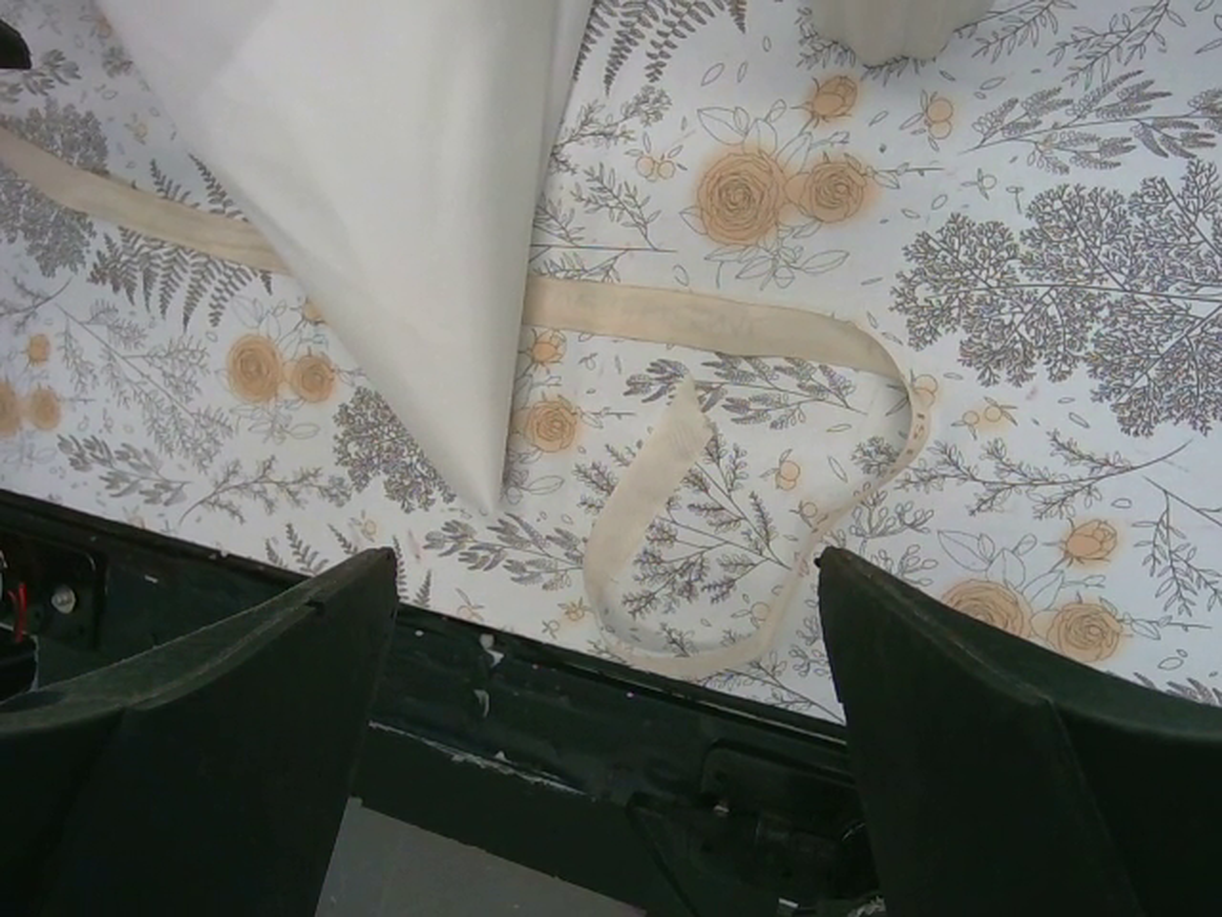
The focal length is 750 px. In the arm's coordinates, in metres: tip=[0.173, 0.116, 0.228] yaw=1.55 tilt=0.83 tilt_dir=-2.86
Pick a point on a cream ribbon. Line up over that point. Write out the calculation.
Cream ribbon: at (690, 319)
Where the gripper would land: (753, 466)
Error right in the image ≈ -0.030 m
Error up in the image ≈ 0.069 m
Image right, in the arm's axes = (cos(yaw), sin(yaw)) = (cos(1.55), sin(1.55)) = (0.021, 1.000)
Image up, in the arm's axes = (-sin(yaw), cos(yaw)) = (-1.000, 0.021)
Move = error right × image right + error up × image up = -0.030 × (0.021, 1.000) + 0.069 × (-1.000, 0.021) = (-0.070, -0.029) m
Goal = tip + move = (0.173, 0.116) + (-0.070, -0.029) = (0.103, 0.087) m
Distance to move = √((-0.070)² + (-0.029)²) = 0.076 m
Lined up to begin with (within 0.02 m)? 0.076 ≥ 0.02, so no
